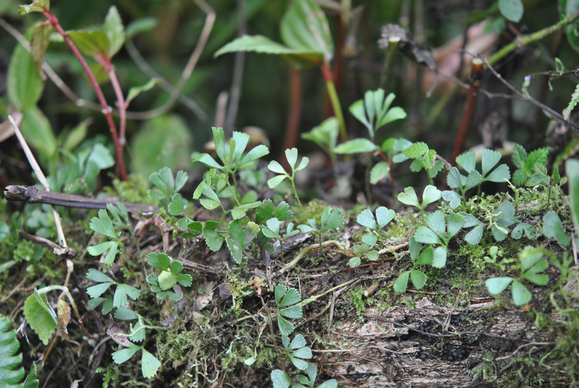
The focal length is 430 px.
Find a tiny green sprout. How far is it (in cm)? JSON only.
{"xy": [285, 174], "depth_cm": 19.0}
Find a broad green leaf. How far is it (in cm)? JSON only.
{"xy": [268, 49], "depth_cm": 24.9}
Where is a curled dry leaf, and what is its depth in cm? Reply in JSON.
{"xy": [63, 317], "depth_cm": 19.3}
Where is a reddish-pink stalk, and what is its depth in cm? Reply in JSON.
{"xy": [96, 88], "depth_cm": 25.4}
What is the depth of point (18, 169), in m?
0.283
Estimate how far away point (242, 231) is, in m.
0.187
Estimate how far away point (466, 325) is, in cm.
17.7
